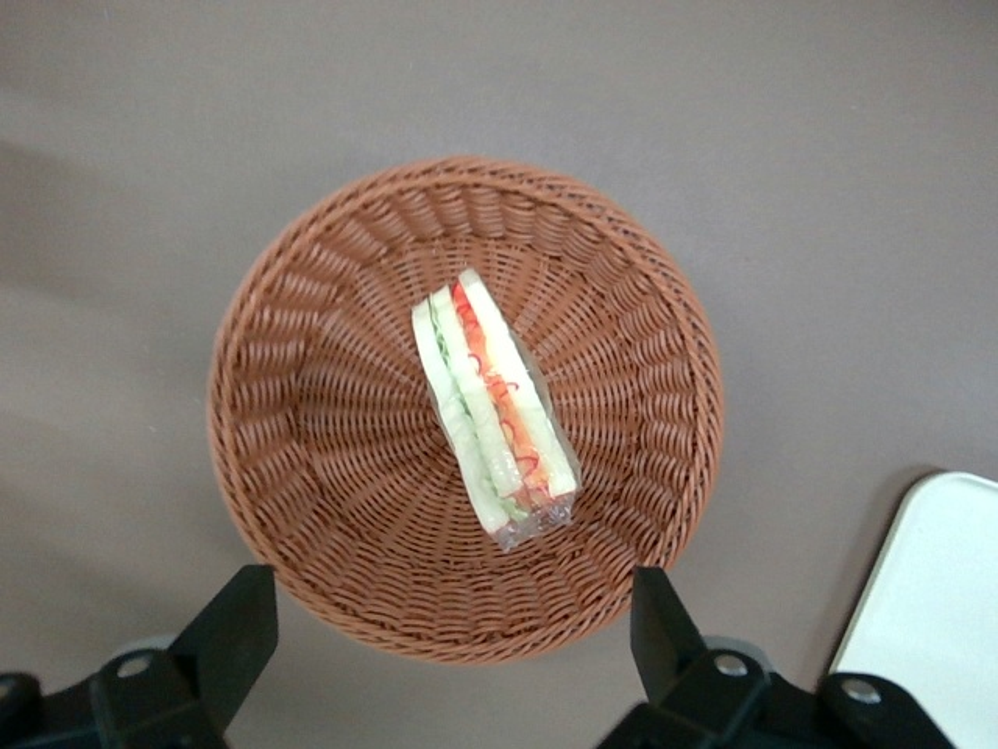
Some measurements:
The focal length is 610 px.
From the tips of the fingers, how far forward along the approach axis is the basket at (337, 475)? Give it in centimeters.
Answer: Approx. 22.1 cm.
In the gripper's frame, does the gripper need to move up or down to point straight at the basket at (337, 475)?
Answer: It's down in the gripper's frame.
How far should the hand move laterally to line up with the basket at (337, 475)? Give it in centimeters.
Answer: Something like 9.3 cm left.
